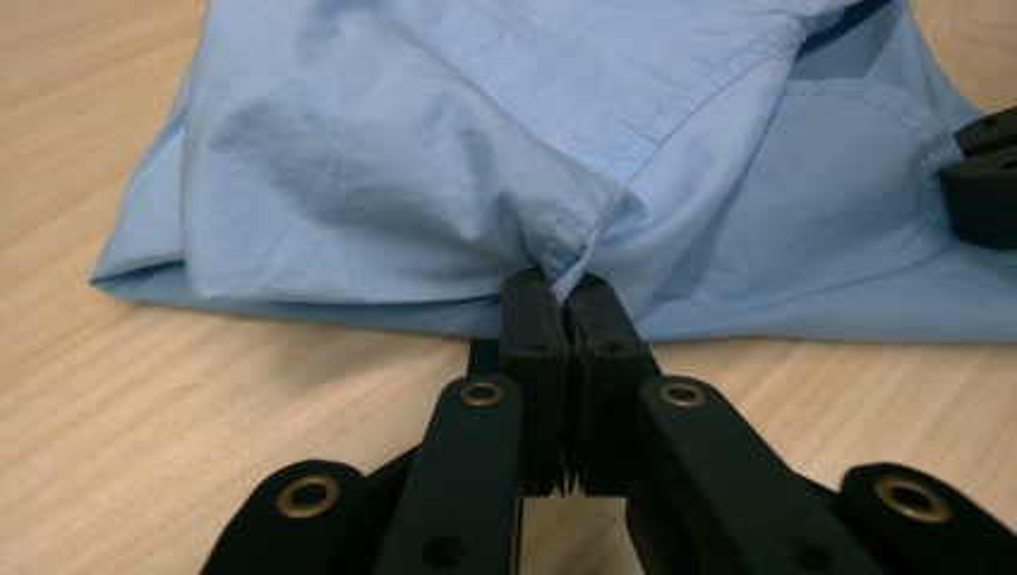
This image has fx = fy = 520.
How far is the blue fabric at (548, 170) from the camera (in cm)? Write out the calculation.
True size: about 17.0 cm
Opposite edges: (137, 170), (936, 170)
Size in pixels = 936 - 137 = 799 px
Distance = focal length * true size / size in pixels = 520 * 17.0 / 799 = 11.1 cm
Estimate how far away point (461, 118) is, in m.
0.092
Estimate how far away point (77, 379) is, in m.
0.110
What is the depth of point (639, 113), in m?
0.117
